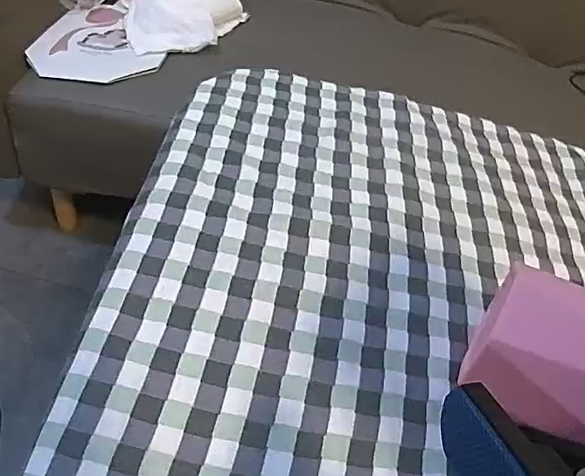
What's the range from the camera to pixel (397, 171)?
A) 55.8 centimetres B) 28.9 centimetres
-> B
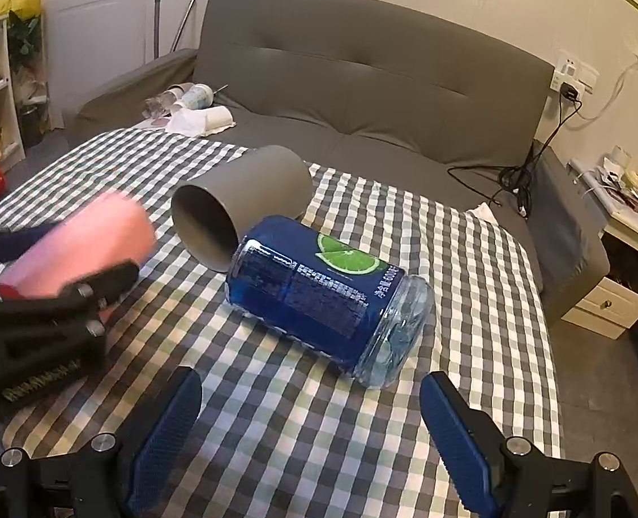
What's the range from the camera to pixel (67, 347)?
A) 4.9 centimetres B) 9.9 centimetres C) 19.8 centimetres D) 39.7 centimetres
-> B
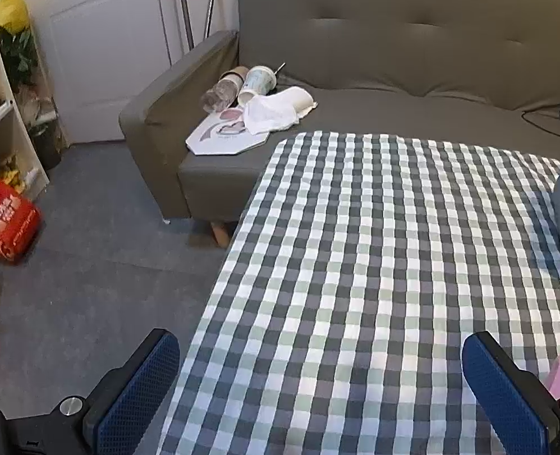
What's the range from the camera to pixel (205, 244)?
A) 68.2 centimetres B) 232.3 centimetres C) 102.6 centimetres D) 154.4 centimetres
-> C
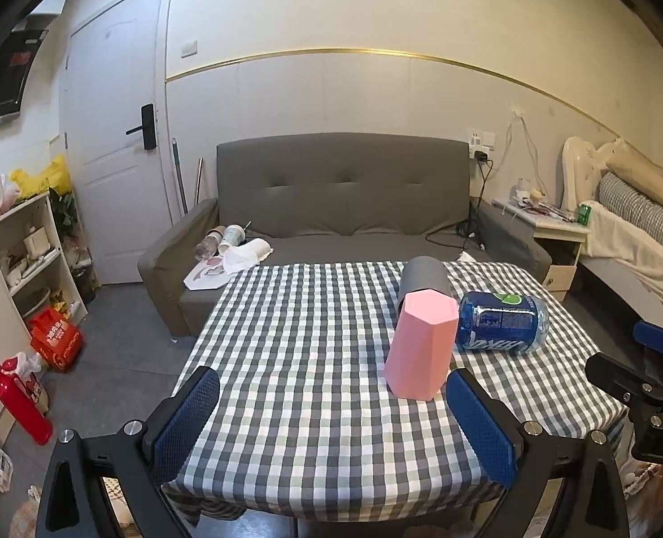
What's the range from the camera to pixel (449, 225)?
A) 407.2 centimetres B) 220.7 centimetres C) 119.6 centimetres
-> C
